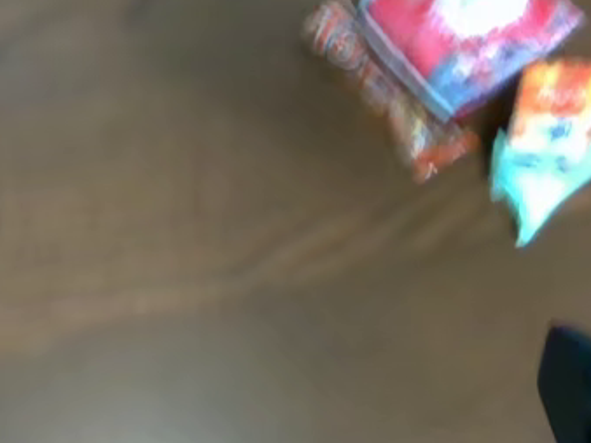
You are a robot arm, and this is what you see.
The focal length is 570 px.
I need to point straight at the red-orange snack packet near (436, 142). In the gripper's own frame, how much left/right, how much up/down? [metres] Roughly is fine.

It's 0.15 m to the right and 0.09 m down.

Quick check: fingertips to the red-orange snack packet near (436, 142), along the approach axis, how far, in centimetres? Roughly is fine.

That'd be 35 cm.

